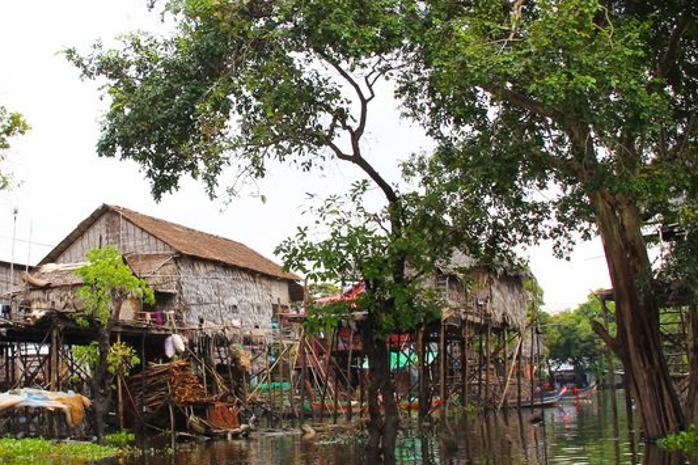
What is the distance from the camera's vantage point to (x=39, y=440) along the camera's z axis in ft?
63.0

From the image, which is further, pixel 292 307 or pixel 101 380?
pixel 292 307

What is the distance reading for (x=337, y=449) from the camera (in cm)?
1868

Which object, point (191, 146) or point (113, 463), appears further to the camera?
point (113, 463)

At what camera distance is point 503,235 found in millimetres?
15726

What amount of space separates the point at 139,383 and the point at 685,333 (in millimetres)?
14503

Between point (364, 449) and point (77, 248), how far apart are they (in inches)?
751

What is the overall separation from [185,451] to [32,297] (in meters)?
11.6

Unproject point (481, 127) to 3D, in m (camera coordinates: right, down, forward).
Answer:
(1.78, -1.41, 13.09)

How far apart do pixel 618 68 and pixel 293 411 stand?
21.2 meters

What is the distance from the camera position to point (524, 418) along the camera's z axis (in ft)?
104

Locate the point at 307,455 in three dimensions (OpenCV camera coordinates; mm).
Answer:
(-802, 4261, 17687)

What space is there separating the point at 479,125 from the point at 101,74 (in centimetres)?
608

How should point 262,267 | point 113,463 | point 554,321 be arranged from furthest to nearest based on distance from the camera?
1. point 554,321
2. point 262,267
3. point 113,463

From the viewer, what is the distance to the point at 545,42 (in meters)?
11.1

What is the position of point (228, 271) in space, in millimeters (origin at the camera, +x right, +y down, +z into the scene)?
(-4489, 1461, 34475)

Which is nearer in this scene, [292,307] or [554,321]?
[292,307]

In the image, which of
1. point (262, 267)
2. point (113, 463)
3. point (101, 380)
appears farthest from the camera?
point (262, 267)

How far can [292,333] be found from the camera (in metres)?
33.6

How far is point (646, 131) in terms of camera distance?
12.4 metres

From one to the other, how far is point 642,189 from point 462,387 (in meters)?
19.3

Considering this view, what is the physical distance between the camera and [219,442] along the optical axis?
80.7 feet

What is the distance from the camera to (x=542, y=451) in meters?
16.8
